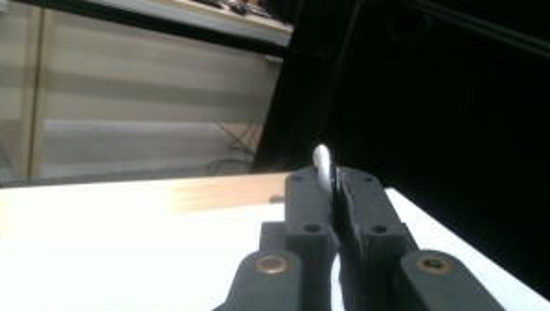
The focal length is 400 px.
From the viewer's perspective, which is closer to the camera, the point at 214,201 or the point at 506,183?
the point at 214,201

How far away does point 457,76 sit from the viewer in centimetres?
132.2

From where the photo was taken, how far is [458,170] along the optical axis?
51.04 inches

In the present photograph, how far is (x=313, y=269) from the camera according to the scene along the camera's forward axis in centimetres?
7.5

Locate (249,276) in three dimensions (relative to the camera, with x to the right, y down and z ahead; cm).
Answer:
(-0.4, 2.0, 6.6)

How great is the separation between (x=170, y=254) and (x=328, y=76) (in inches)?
49.46

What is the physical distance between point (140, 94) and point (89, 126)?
24.5 cm

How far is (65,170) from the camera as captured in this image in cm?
155.7

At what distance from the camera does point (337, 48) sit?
58.75 inches

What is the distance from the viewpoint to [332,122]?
168.5 centimetres

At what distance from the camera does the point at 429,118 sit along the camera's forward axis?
4.539 ft

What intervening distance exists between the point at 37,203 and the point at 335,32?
1.240 m

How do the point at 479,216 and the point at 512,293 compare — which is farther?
the point at 479,216

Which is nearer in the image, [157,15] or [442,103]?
[157,15]

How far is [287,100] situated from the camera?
151.9cm

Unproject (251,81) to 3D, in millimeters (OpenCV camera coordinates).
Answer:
(-108, -336, 1861)

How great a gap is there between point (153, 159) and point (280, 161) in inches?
24.71

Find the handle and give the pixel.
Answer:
[322, 166]
